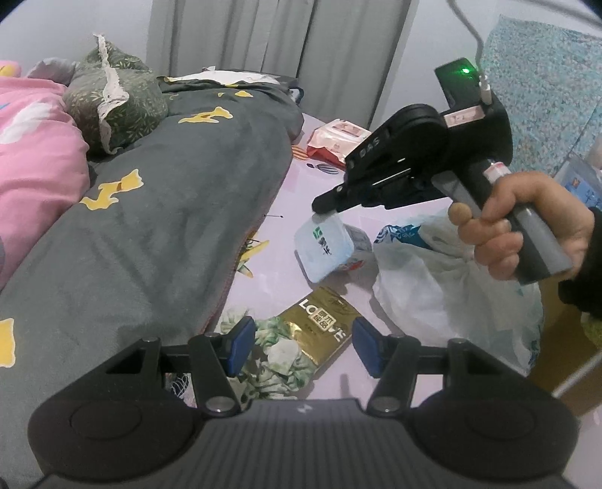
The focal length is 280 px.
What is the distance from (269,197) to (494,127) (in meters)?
0.283

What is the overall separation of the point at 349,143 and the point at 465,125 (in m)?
0.375

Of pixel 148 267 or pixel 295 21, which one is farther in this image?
pixel 295 21

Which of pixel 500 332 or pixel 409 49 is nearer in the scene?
pixel 500 332

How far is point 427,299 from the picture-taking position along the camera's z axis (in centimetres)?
23.9

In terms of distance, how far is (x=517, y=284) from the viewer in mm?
224

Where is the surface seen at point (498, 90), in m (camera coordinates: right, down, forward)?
(1.260, -1.082, 1.246)

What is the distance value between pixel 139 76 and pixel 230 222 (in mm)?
450

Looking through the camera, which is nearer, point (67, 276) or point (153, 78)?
point (67, 276)

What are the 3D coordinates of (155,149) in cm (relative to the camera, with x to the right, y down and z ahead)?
(-18.1, -12.9, 28.7)

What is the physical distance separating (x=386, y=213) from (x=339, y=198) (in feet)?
0.700

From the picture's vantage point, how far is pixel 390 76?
1837mm

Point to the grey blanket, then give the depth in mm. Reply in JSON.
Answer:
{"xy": [169, 211], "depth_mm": 230}

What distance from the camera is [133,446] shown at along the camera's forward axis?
3.9 cm

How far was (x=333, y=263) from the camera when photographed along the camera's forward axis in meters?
0.252

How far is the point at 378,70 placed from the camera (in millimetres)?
1880

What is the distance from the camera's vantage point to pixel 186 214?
0.794 feet

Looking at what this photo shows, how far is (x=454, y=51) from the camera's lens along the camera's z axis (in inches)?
56.51
